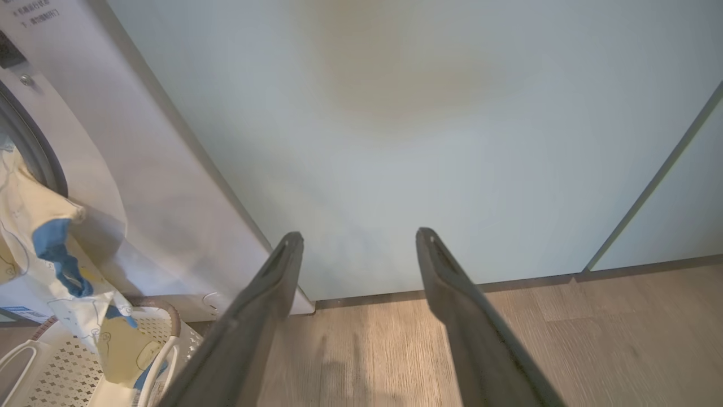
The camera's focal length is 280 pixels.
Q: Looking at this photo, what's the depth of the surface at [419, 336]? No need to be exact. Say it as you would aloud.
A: forty-seven centimetres
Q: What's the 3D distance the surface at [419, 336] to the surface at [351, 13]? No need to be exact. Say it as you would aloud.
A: forty-seven centimetres
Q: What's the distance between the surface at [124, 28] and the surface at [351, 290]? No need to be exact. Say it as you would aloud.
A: thirty-eight centimetres
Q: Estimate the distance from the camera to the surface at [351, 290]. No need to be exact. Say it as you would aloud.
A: forty-two centimetres
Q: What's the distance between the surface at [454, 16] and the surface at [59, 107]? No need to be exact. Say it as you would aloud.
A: thirty centimetres
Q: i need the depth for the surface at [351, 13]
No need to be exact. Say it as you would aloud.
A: sixteen centimetres
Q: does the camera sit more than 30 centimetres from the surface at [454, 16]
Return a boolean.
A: false
